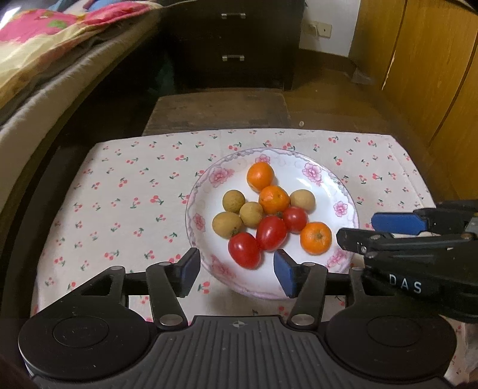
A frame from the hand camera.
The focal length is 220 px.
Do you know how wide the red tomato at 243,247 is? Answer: 2.7 centimeters or so.
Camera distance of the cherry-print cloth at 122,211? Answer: Looks like 26.0 centimeters.
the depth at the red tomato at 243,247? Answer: Looks like 20.6 centimeters.
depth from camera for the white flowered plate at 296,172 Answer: I'd estimate 27.9 centimeters.
